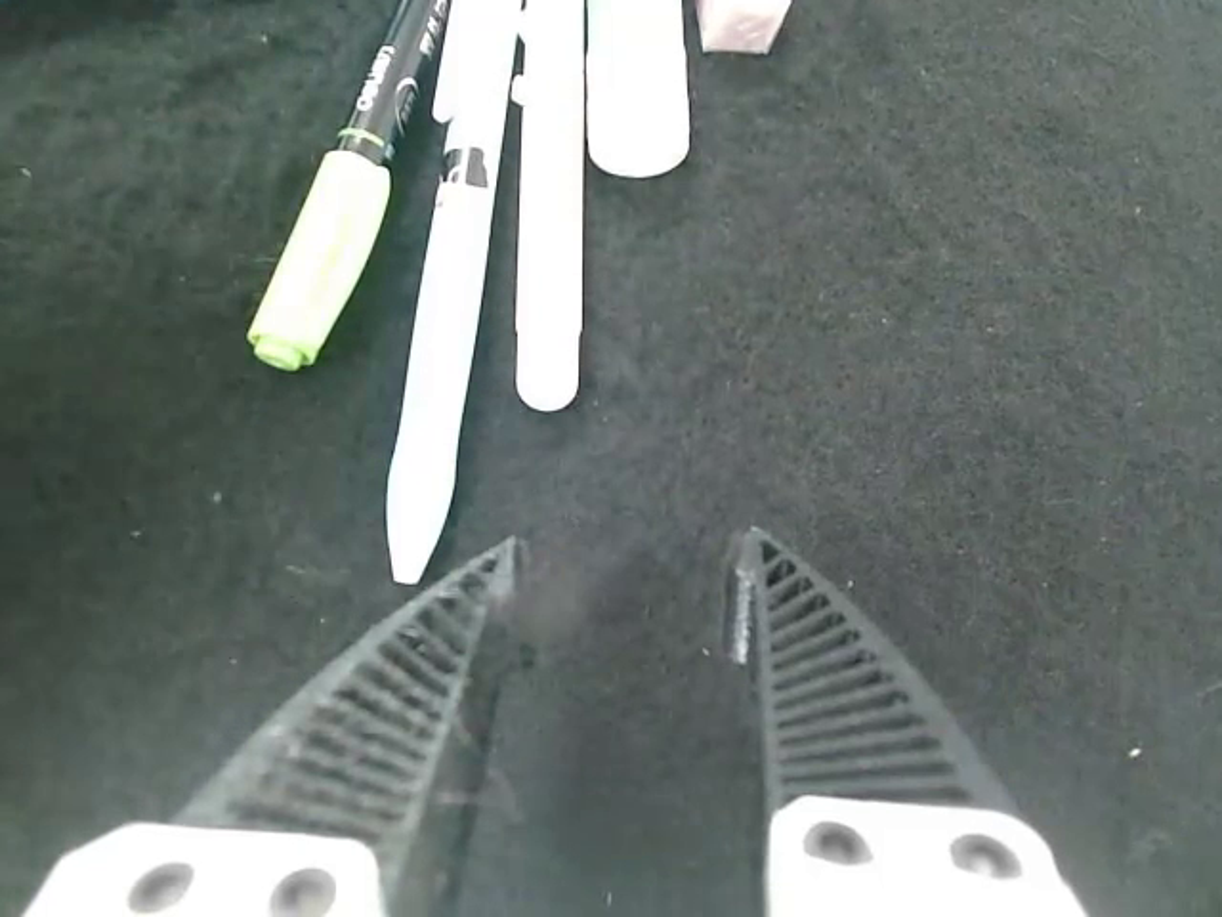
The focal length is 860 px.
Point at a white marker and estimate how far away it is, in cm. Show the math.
Pixel: (634, 77)
Opposite edges: (587, 88), (686, 88)
Apparent size = 686 - 587 = 99 px
Physical size ≈ 2.0 cm
Distance from the camera = focal length * physical size / apparent size = 860 * 2.0 / 99 = 17.4 cm
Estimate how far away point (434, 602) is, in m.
0.115
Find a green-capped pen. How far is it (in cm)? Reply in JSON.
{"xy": [319, 249], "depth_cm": 15.6}
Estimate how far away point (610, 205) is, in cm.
17.7
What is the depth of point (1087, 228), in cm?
19.5
